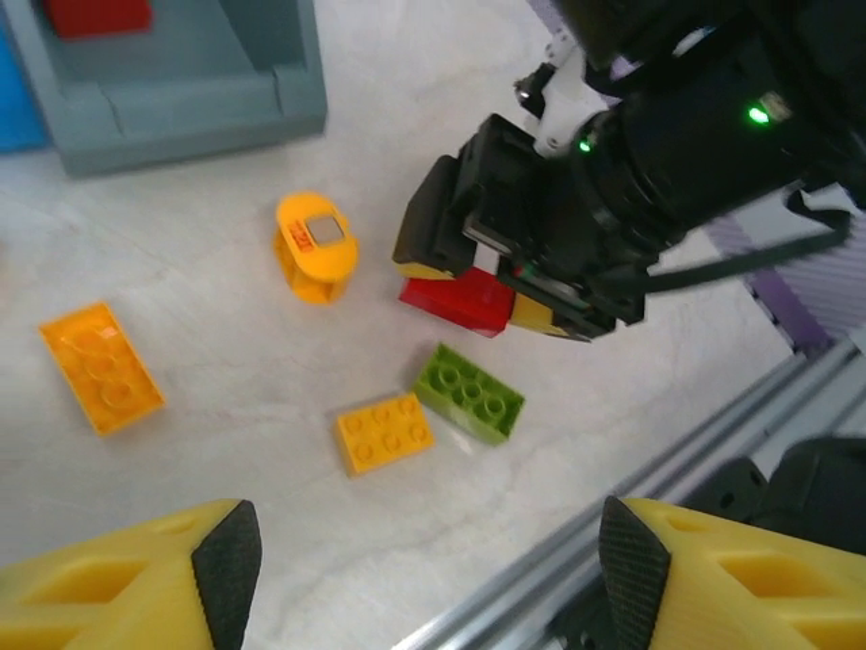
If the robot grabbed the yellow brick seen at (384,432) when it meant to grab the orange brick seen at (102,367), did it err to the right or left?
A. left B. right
B
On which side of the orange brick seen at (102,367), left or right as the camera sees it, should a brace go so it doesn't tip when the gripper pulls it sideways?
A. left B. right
B
